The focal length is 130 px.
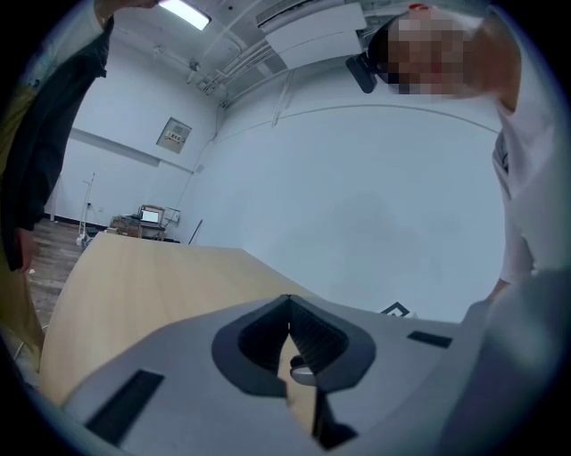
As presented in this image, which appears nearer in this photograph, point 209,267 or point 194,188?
point 209,267

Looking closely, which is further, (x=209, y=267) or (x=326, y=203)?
(x=326, y=203)

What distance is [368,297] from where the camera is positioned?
0.599m

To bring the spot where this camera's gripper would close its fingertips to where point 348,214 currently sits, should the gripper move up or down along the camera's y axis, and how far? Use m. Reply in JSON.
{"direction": "up", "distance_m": 0.131}

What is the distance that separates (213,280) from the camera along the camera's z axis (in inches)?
20.47

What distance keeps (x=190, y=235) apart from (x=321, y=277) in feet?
6.855

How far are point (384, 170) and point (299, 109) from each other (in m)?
1.042

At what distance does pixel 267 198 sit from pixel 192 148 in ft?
7.227

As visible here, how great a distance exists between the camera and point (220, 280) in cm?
53.9

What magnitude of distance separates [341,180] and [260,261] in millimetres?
811

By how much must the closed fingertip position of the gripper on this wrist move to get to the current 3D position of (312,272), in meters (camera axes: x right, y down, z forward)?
(0.154, 0.221, 0.686)

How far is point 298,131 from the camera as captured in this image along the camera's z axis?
3.394 ft

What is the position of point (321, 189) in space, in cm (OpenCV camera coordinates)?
(23.1, -25.2, 84.7)

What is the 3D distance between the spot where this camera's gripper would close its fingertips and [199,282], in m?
0.524

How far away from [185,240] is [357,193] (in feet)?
8.451

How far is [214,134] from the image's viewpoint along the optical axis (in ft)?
7.162

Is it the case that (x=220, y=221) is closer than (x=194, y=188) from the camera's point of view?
Yes

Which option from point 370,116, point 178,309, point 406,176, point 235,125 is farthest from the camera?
point 235,125

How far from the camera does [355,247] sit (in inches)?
27.08

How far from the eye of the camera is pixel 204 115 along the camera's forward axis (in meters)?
1.892

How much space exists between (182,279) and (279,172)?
986mm

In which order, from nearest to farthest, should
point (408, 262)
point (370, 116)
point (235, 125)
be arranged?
point (408, 262) < point (370, 116) < point (235, 125)

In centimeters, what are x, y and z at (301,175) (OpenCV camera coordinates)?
(10.9, -39.0, 95.2)

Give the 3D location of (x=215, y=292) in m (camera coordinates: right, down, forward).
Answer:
(-0.267, 0.246, 0.444)

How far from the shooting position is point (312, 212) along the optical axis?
85.9cm

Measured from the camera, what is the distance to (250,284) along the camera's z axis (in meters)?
0.608

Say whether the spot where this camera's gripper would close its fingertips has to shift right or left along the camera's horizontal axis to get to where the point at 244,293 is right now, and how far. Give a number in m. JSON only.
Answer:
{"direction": "left", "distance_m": 0.185}
